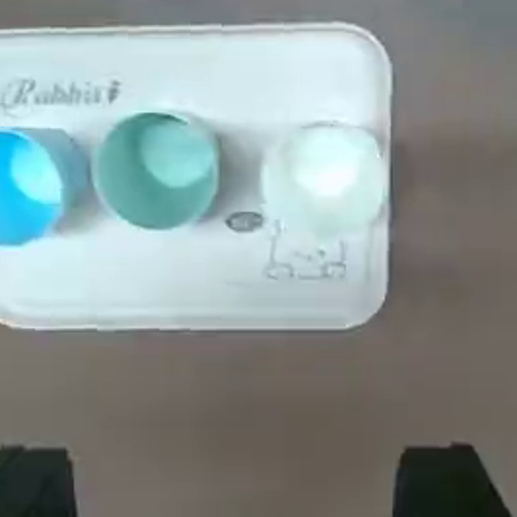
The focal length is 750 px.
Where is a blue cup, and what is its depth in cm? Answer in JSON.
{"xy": [14, 181], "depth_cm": 50.5}
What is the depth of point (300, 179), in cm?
54.7
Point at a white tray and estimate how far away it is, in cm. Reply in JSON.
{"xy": [255, 82], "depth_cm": 53.1}
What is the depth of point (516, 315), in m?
0.571
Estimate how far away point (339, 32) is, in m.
0.520
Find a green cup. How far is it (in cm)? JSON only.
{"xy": [156, 166], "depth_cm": 53.8}
